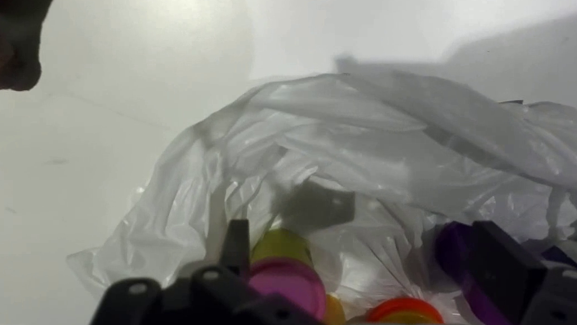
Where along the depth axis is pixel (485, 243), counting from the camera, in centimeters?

It's roughly 14.7 centimeters from the lens.

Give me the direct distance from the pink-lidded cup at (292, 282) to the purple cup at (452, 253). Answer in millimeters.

104 millimeters or so.

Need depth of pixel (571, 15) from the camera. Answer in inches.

9.0 inches.

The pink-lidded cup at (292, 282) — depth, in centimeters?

I'd say 21.6 centimeters.

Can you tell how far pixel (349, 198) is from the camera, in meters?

The camera is 0.249 meters from pixel (349, 198).

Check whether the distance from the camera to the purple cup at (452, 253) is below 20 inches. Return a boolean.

true

